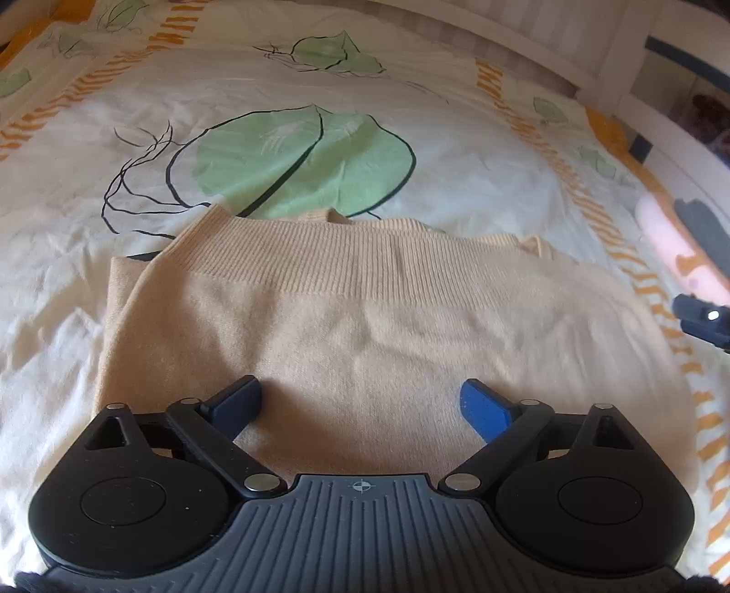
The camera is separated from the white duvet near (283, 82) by 43.8cm.
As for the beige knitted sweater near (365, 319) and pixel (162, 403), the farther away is the beige knitted sweater near (365, 319).
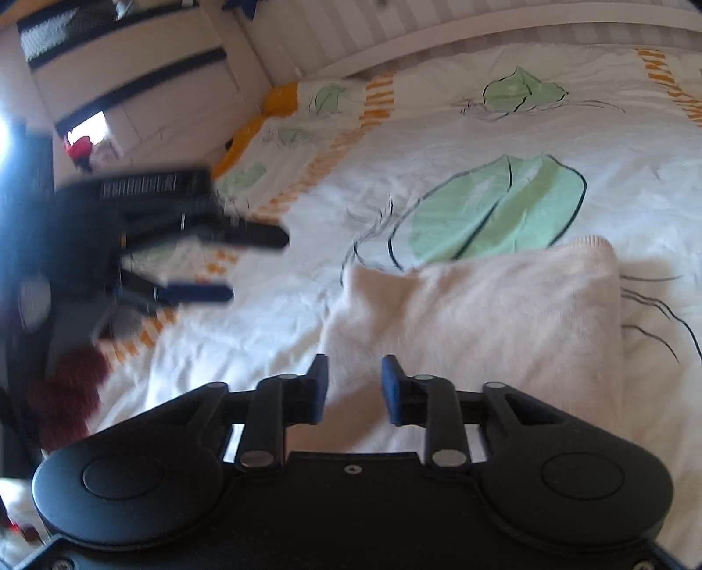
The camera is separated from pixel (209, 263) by 55.9cm.
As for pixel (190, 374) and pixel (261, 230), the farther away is pixel (190, 374).
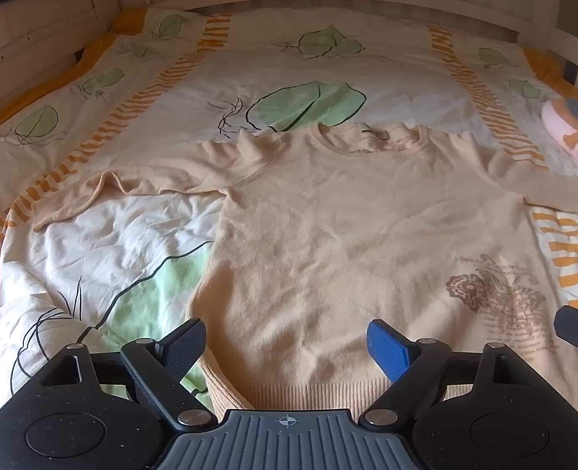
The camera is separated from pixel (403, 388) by 7.1cm.
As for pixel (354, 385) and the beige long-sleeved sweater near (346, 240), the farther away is the beige long-sleeved sweater near (346, 240).
